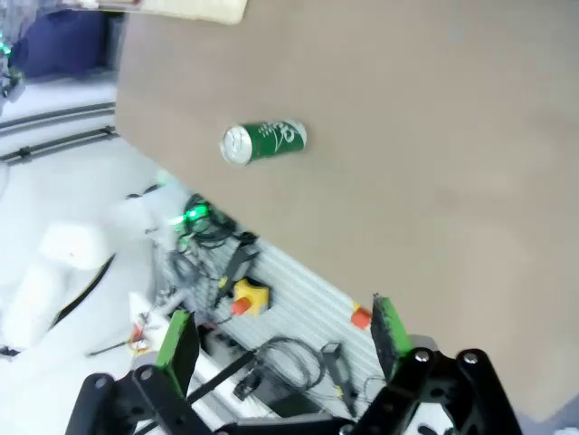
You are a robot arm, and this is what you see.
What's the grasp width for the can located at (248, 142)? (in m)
approximately 0.047 m
